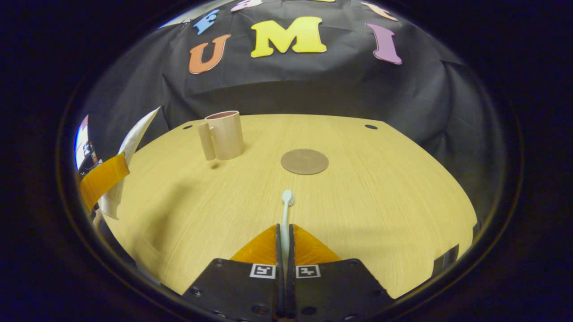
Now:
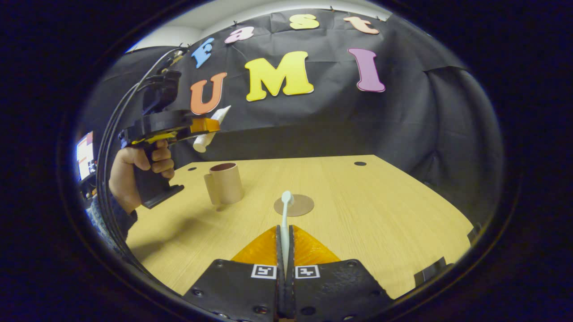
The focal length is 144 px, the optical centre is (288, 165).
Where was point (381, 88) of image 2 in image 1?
[398, 61]
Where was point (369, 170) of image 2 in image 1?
[380, 134]
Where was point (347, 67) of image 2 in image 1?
[364, 36]
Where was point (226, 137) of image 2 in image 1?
[226, 93]
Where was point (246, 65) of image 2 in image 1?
[253, 27]
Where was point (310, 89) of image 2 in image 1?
[323, 49]
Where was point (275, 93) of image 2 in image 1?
[283, 50]
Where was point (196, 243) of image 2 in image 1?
[188, 209]
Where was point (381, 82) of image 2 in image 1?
[398, 56]
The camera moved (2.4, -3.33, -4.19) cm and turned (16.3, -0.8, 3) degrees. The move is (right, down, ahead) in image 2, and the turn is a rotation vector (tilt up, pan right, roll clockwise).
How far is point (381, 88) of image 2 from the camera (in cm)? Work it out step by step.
In image 1: (398, 61)
Lens distortion: too large to triangulate
Depth by eye ~ 44.9 cm
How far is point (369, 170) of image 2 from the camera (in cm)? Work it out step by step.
In image 1: (380, 134)
Lens distortion: too large to triangulate
Depth by eye ~ 44.4 cm
